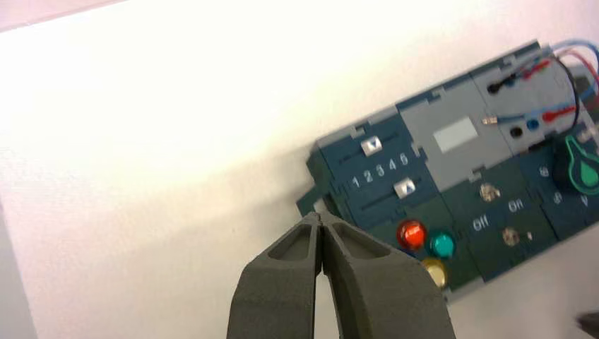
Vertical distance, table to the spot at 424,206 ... 3 in
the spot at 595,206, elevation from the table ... 3 in
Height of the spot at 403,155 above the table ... 3 in
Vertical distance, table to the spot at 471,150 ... 3 in
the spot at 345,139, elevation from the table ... 3 in
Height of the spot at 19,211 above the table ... 0 in
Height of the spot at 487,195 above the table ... 3 in
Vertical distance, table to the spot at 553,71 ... 3 in
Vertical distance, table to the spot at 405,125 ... 3 in
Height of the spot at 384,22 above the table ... 0 in
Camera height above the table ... 16 in
